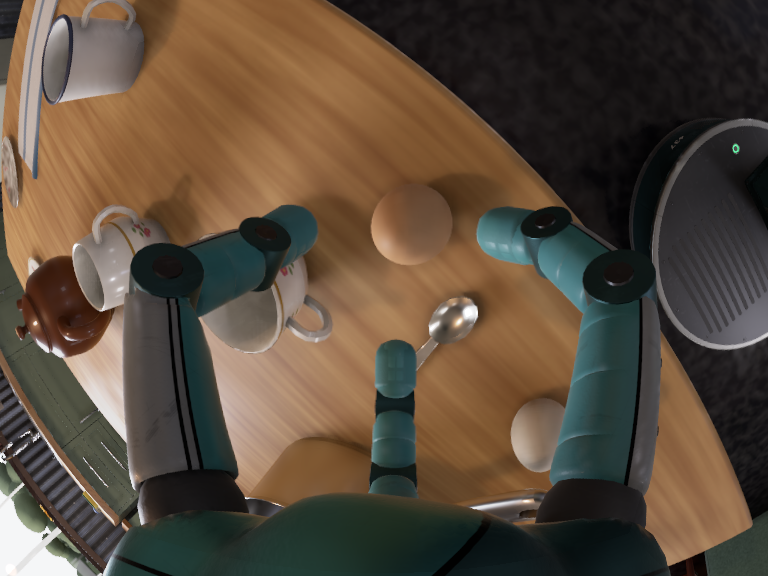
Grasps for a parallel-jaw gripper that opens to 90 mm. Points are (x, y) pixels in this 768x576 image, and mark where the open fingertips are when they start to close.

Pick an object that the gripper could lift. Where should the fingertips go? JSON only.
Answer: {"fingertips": [[379, 174], [455, 265]]}

